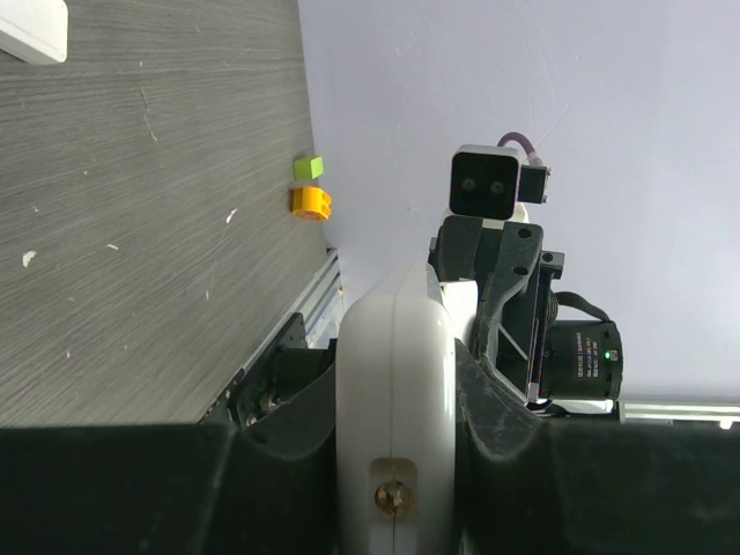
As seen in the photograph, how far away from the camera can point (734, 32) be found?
2.032 ft

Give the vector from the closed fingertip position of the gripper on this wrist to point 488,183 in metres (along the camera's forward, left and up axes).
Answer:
(0.152, -0.063, 0.077)

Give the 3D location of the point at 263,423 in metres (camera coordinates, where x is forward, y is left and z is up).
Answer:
(0.081, 0.017, -0.023)

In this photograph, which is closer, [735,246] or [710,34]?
[710,34]

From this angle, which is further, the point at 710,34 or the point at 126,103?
the point at 710,34

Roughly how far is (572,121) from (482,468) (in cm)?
74.0

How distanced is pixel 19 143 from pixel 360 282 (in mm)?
613

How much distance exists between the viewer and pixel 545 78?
0.68 meters

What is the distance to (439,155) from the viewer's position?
2.473 feet

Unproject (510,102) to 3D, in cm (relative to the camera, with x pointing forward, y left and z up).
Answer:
(70.5, -20.4, 25.3)

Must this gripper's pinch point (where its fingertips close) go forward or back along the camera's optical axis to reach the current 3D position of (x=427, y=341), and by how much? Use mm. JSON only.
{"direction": "back", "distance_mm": 82}

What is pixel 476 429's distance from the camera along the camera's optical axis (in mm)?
75

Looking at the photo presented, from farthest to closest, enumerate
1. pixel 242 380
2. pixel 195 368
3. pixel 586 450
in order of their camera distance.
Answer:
pixel 242 380 > pixel 195 368 > pixel 586 450

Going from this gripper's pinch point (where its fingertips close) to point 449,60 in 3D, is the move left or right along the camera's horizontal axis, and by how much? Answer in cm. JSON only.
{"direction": "right", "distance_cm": 10.3}

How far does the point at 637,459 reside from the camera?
3.1 cm

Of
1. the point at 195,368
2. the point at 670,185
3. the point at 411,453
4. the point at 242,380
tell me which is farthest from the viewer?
the point at 670,185

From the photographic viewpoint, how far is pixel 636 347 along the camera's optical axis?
2.705 feet

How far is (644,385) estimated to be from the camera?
2.796 feet

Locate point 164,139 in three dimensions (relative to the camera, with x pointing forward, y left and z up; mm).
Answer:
(406, 160, 109)

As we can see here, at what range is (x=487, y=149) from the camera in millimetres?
303

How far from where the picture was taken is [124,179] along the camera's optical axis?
0.36 meters

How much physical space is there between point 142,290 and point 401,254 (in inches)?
19.76

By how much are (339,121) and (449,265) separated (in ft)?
1.81

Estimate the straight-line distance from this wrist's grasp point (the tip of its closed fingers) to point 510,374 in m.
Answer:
0.12

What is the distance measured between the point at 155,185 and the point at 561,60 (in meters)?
0.56

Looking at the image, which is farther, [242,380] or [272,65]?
[272,65]

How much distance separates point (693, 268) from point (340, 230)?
1.882 feet
